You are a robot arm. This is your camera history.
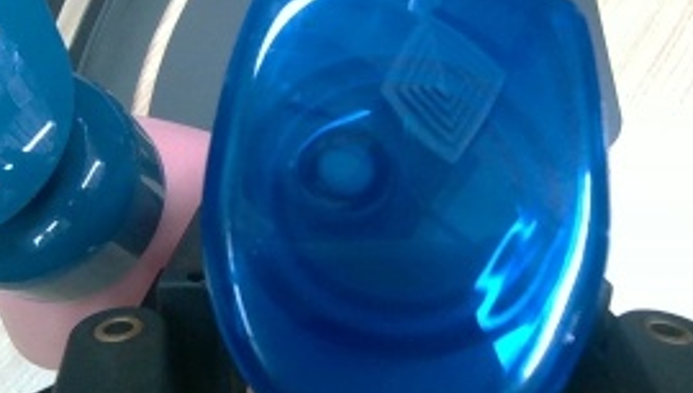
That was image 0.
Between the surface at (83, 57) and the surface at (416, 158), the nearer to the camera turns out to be the surface at (416, 158).
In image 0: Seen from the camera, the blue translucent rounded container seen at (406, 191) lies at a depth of 7.5 cm.
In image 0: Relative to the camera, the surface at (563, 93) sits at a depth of 7.8 cm.
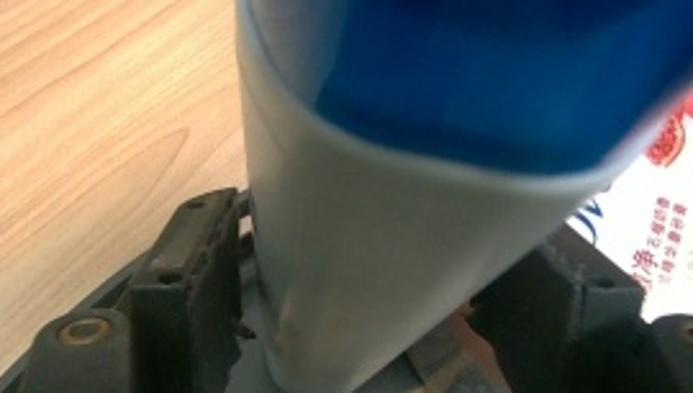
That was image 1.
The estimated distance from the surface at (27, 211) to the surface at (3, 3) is 9.6 cm.
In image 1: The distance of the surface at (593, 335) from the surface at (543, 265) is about 1.2 cm.
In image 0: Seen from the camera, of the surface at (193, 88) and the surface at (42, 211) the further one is the surface at (193, 88).
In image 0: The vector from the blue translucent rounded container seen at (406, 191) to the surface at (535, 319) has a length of 2.3 cm.
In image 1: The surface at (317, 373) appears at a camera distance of 12.2 cm.
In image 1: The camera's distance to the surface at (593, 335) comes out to 7.7 cm.
